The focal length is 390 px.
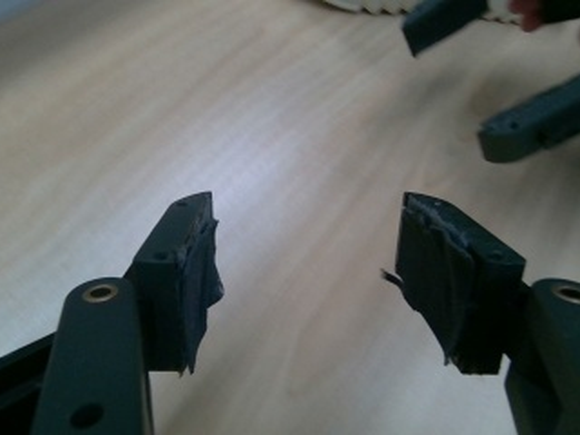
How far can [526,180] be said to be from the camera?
230 mm

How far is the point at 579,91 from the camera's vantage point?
0.152 meters

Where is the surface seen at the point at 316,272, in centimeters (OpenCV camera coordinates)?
(1.1, 2.4, 17.0)

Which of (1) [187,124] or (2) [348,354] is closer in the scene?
(2) [348,354]

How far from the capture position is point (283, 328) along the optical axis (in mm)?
155

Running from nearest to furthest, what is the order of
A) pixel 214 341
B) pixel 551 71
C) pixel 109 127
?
pixel 214 341 < pixel 109 127 < pixel 551 71

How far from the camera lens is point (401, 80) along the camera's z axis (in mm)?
241

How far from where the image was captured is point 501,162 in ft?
0.536

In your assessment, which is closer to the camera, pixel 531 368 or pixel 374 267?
pixel 531 368

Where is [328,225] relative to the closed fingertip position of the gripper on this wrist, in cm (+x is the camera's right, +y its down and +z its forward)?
(1.4, 0.2, 7.0)

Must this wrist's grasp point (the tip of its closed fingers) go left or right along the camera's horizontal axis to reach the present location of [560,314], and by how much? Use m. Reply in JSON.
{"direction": "right", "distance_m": 0.040}

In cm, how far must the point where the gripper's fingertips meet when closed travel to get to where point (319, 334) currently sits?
6.5

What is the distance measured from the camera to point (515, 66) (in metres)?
0.278

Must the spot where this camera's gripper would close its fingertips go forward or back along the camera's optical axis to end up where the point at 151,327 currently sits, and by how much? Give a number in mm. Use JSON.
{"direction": "back", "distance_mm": 39}

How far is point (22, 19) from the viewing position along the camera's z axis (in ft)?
0.618

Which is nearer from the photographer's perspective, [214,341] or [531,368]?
[531,368]

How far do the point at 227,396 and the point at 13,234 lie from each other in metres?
0.101

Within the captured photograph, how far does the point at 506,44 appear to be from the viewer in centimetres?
28.8

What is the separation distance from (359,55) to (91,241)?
0.610ft

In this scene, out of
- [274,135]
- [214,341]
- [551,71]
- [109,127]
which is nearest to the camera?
[214,341]

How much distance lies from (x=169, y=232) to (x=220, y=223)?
0.287 ft

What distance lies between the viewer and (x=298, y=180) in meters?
0.189

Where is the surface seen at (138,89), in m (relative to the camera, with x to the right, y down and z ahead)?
(-0.074, -0.063, 0.188)

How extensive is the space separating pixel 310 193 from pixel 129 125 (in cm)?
9.0

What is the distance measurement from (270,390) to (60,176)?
12.1 centimetres

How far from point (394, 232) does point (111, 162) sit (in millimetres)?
133

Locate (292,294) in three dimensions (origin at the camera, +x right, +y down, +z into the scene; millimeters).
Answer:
(1, 32, 163)
